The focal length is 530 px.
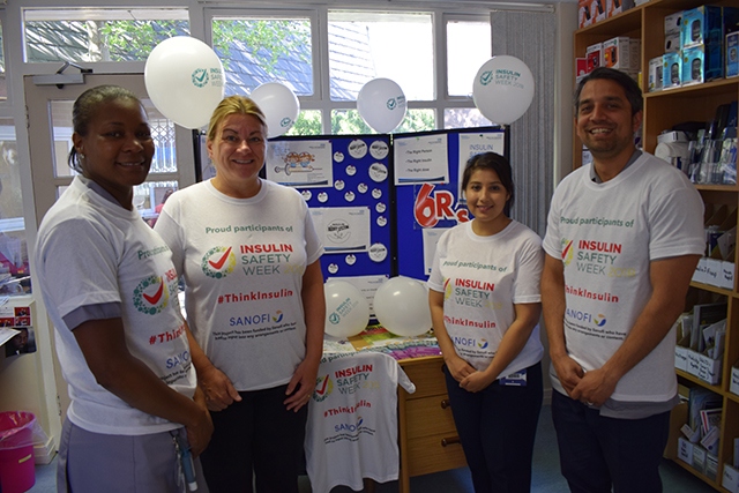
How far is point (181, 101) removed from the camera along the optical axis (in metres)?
2.26

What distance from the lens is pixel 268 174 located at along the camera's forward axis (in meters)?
2.76

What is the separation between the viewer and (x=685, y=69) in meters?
2.54

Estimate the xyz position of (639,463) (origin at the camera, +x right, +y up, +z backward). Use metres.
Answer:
(0.79, -0.63, -1.56)

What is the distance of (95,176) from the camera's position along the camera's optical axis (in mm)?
1278

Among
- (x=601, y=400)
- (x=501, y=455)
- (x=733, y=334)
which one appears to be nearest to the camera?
(x=601, y=400)

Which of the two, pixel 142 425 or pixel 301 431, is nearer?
pixel 142 425

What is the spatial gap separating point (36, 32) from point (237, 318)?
2.47 meters

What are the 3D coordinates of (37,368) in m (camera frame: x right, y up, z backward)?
(-1.90, -0.70, -3.06)

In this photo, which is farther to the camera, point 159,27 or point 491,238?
point 159,27

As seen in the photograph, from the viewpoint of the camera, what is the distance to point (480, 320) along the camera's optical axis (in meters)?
1.91

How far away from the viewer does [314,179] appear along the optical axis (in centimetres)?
280

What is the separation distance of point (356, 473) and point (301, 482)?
57 cm

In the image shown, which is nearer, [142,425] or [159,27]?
[142,425]

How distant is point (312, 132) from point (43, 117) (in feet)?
4.92

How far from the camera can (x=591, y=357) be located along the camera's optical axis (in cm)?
162

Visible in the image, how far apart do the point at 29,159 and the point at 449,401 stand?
2.63 m

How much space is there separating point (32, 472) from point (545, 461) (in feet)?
8.82

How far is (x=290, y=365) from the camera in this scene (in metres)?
1.75

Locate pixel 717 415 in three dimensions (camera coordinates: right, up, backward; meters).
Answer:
(1.71, -0.83, -2.62)

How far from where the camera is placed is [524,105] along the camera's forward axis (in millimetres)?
2682

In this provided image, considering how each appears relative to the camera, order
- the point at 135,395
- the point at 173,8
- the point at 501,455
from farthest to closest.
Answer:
the point at 173,8, the point at 501,455, the point at 135,395

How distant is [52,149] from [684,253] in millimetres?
3130
